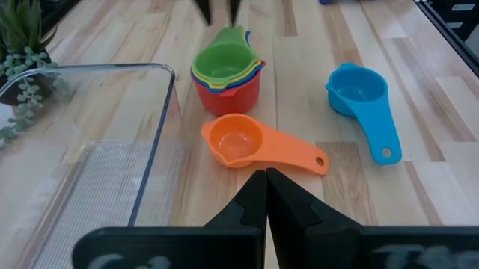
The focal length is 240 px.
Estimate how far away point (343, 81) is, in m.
0.304
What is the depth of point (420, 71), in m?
0.337
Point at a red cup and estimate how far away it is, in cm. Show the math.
Pixel: (233, 101)
Endpoints: (199, 97), (258, 91)
Apparent span = √((258 − 199)² + (97 − 91)²) = 59 px
Actual span ≈ 7.0 cm
Depth = focal length × actual span ÷ apparent span = 240 × 7.0 ÷ 59 = 28.5 cm
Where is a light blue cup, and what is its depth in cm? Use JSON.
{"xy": [356, 86], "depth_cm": 30.8}
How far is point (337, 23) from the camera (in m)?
0.426
